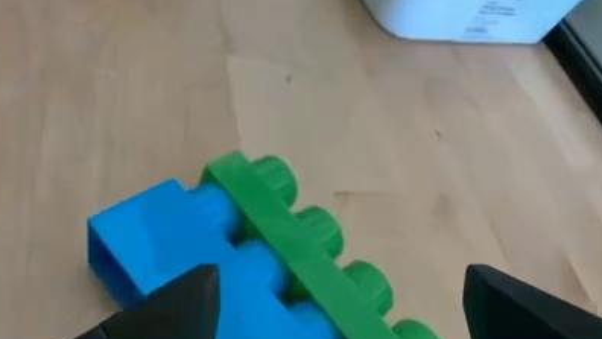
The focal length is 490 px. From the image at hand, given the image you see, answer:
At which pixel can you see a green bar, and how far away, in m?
(324,275), 0.189 m

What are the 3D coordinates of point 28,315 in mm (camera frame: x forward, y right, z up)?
(175, -99, -53)

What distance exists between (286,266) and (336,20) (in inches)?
9.12

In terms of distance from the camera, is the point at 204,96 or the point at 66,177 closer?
the point at 66,177

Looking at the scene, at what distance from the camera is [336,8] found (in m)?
0.376

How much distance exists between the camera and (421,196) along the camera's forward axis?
0.913 ft

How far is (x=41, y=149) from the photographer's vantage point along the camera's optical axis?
0.220 meters

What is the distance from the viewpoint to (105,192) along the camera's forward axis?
0.217m

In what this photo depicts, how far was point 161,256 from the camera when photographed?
0.173 metres

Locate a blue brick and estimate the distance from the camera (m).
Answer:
(248, 327), 0.166 m

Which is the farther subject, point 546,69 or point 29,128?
point 546,69

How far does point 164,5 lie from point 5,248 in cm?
18.5

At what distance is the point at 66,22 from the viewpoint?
0.276m

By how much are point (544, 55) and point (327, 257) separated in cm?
34.5

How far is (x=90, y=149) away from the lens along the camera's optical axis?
0.750 ft

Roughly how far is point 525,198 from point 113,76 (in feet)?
0.826

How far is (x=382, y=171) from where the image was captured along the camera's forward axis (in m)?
0.281

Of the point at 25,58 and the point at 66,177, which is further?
the point at 25,58

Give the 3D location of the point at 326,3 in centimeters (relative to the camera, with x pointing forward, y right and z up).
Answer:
(37.4, 1.9, 12.2)
